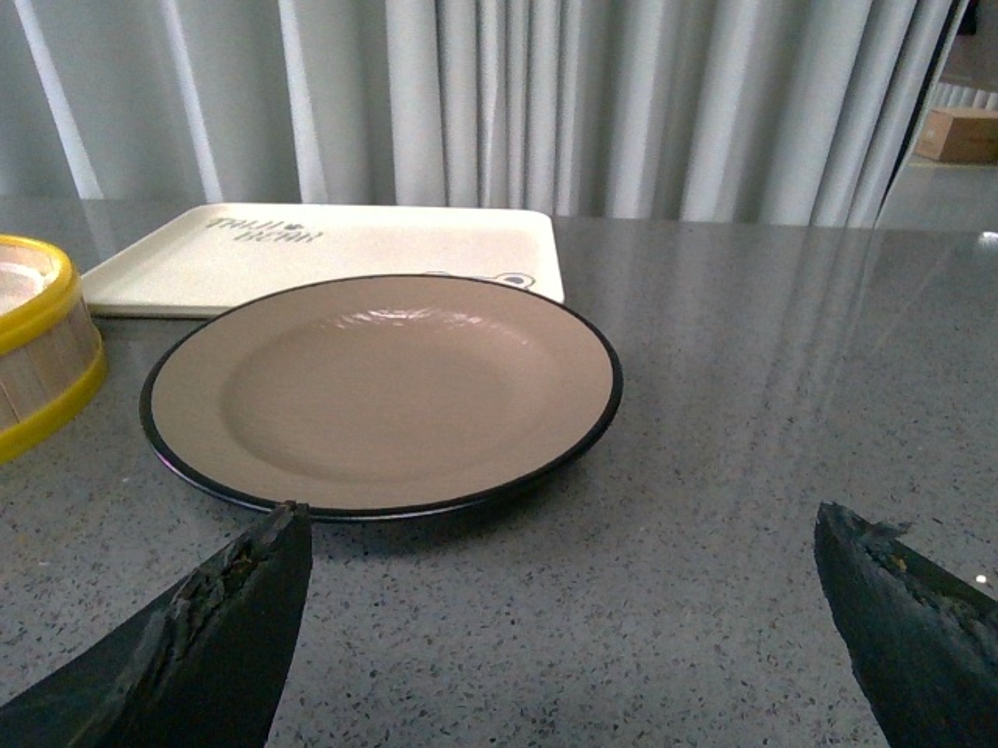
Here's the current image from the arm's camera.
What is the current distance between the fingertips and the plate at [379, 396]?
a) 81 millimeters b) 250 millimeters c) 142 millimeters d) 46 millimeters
b) 250 millimeters
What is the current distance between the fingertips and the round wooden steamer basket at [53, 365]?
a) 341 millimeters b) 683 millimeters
a) 341 millimeters
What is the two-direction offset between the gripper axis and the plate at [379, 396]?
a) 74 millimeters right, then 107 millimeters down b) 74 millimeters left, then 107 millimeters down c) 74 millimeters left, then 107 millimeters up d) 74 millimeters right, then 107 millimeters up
b) 74 millimeters left, then 107 millimeters down
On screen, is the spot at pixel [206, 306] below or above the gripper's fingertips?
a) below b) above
b) above
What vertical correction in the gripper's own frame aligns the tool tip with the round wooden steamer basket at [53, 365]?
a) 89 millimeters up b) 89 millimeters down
b) 89 millimeters down
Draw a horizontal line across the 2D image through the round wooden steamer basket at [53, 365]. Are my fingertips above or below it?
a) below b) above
a) below
